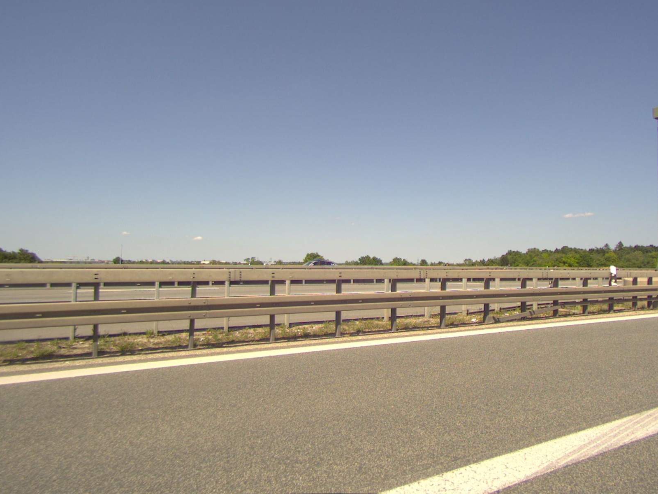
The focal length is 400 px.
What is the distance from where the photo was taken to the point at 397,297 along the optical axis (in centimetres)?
810

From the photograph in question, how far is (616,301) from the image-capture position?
13899 millimetres

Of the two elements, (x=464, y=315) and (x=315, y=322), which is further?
(x=464, y=315)

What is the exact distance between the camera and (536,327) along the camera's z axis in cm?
813

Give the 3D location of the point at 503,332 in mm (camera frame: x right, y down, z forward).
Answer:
(3272, 1536, 7504)

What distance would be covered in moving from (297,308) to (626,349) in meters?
5.32

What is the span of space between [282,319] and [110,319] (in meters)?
3.79

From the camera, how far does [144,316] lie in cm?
597

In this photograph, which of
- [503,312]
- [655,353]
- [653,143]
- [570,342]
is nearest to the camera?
[655,353]

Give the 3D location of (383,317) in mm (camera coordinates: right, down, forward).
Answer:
(1347, 1688, 10036)

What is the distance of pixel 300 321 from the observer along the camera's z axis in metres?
9.40

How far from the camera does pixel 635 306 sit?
39.5 ft

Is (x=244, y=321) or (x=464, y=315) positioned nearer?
(x=244, y=321)

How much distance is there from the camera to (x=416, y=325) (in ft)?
28.0

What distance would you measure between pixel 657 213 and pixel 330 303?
14937 mm

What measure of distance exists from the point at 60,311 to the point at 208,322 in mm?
4390

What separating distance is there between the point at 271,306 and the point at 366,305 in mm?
1844

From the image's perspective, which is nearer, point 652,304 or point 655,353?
point 655,353

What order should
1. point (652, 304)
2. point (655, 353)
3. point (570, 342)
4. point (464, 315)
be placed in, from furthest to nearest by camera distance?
point (652, 304) > point (464, 315) > point (570, 342) > point (655, 353)

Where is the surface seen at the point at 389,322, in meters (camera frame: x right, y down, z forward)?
(1.29, 1.55, 8.63)

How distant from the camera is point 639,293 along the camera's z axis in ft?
41.9

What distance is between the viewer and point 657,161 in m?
15.3

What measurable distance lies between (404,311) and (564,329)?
467 cm
